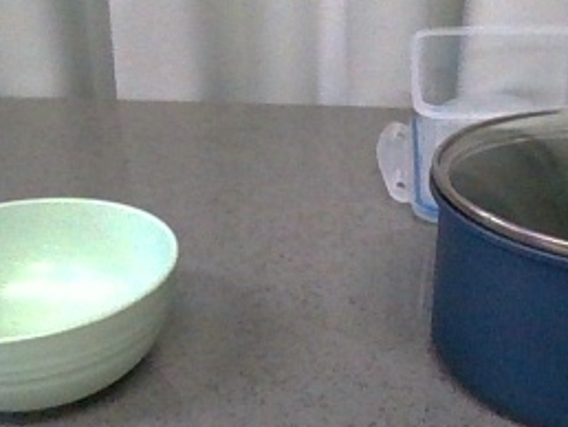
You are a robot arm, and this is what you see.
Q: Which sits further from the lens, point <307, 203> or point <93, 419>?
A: Point <307, 203>.
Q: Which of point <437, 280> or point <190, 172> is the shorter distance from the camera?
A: Point <437, 280>.
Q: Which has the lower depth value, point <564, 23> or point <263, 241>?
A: Point <263, 241>.
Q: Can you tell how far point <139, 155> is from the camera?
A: 68.1 cm.
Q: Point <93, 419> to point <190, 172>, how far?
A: 29.6 cm.
